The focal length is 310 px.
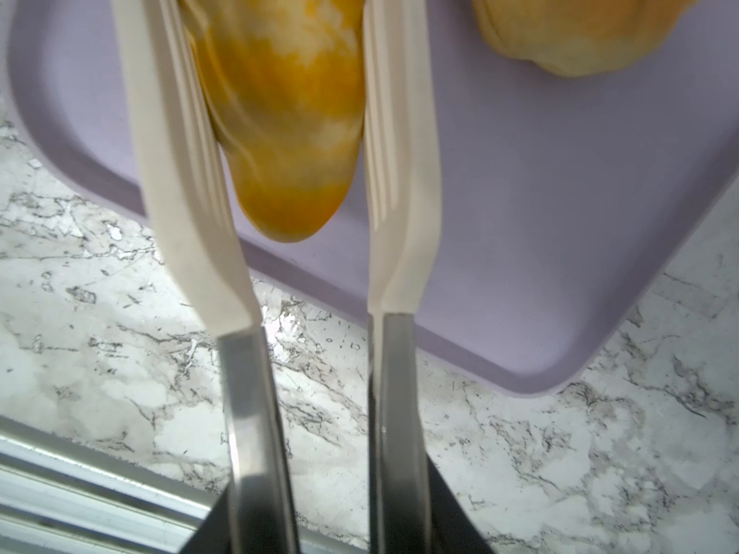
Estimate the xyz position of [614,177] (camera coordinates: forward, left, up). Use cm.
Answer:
(15.7, -11.4, 4.4)

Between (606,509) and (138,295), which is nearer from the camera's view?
(138,295)

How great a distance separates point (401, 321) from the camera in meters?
0.07

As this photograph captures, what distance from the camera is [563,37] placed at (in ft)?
0.36

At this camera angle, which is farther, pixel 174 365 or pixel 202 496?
pixel 202 496

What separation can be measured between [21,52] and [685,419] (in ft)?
1.29

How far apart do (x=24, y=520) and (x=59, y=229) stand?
0.498ft

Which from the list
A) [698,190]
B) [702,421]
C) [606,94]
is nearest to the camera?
[606,94]

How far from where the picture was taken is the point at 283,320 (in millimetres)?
144

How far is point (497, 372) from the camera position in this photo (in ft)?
0.58

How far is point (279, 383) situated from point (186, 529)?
0.342 ft

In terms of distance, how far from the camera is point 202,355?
140 mm

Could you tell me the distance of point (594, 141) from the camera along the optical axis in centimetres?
14.8

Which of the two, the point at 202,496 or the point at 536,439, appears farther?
the point at 536,439

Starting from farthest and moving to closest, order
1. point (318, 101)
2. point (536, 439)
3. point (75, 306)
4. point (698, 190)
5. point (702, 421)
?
point (702, 421)
point (536, 439)
point (698, 190)
point (75, 306)
point (318, 101)

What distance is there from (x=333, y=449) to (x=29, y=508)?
0.515 feet

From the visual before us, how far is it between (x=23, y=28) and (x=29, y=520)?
0.701ft

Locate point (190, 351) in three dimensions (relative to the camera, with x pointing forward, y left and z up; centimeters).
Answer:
(13.8, 8.4, -3.2)

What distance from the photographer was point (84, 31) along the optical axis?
3.60 inches

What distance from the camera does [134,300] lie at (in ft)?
0.41

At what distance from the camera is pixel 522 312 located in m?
0.17

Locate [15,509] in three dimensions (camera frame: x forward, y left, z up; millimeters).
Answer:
(145, 180, -112)

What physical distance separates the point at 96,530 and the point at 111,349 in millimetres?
108
